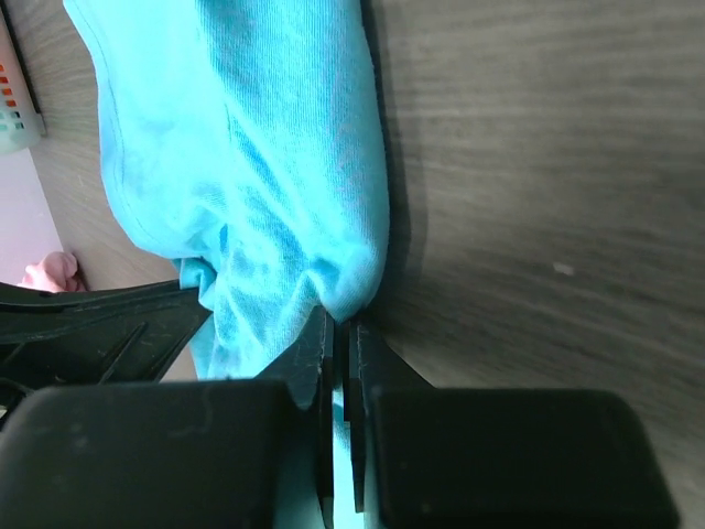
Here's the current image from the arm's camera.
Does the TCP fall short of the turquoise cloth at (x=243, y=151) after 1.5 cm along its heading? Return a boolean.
True
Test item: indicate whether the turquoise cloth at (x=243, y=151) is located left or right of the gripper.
Left.
